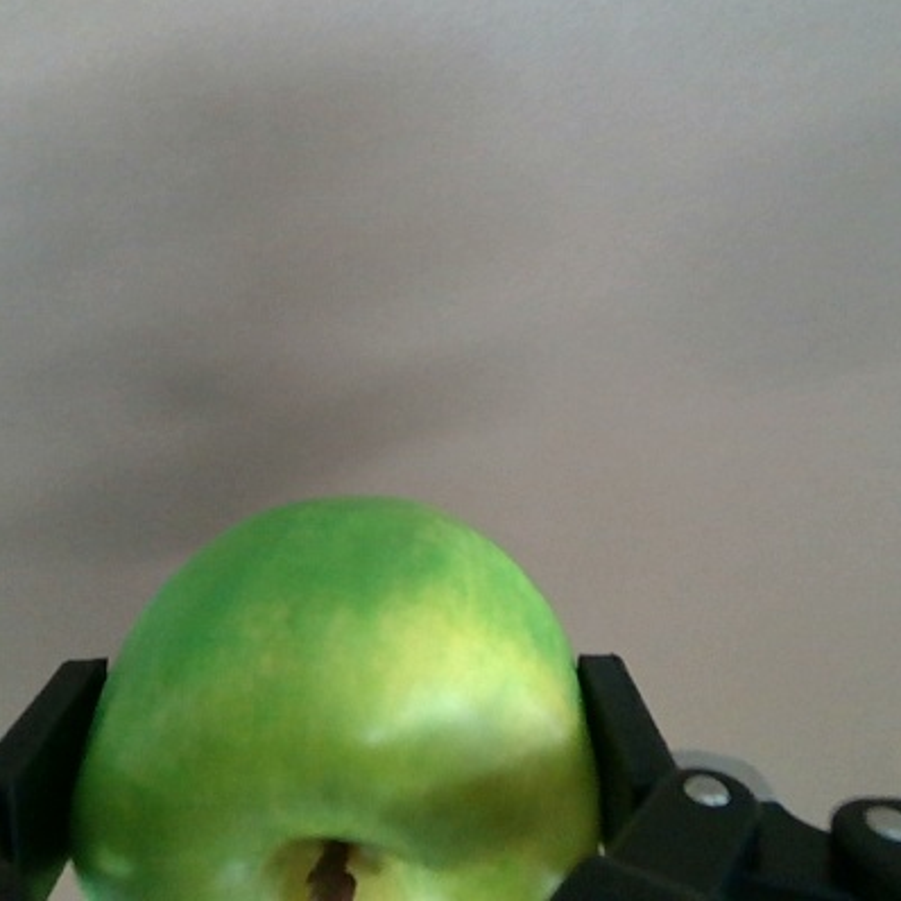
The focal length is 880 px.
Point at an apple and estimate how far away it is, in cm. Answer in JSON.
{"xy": [338, 714], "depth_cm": 11.2}
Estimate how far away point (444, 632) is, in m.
0.120
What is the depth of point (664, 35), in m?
0.281
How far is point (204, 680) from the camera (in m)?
0.116
